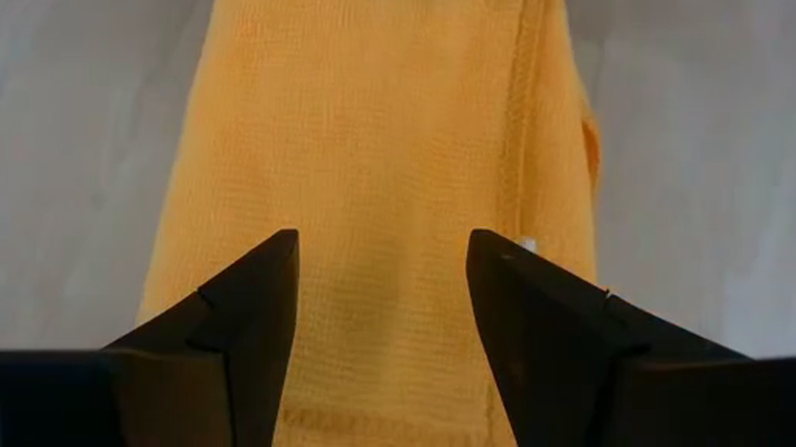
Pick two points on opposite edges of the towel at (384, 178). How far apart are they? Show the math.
Real size ≈ 11.7 cm
Edge pixels: (173, 170), (594, 187)
Size in the image = √((594 - 173)² + (187 - 170)²) = 421 px
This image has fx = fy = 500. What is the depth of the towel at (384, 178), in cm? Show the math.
Distance = focal length · real size / size in the image = 500 · 11.7 / 421 = 13.9 cm
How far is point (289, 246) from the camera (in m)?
0.097
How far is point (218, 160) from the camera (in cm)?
13.8
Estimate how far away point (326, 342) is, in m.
0.127
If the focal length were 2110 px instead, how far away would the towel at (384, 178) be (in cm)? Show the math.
Distance = focal length · real size / size in the image = 2110 · 11.7 / 421 = 58.6 cm
